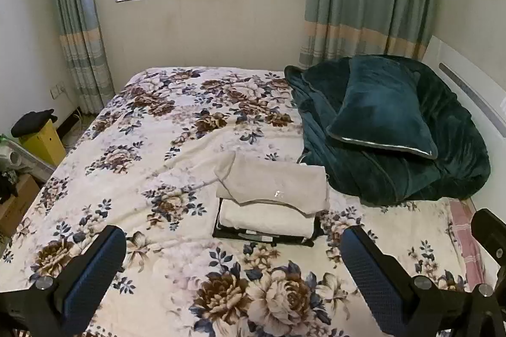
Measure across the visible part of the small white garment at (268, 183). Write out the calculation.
Physical size ≈ 29.7 cm
Opposite edges: (215, 174), (328, 193)
Apparent size = √((328 - 215)² + (193 - 174)²) = 115 px
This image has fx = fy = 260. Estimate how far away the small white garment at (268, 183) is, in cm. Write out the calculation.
Depth = focal length × physical size / apparent size = 260 × 29.7 / 115 = 67.1 cm
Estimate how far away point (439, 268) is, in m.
0.557
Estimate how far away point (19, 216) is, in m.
1.089
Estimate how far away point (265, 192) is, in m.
0.657
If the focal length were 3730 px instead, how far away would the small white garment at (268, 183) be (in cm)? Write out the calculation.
Depth = focal length × physical size / apparent size = 3730 × 29.7 / 115 = 963.3 cm
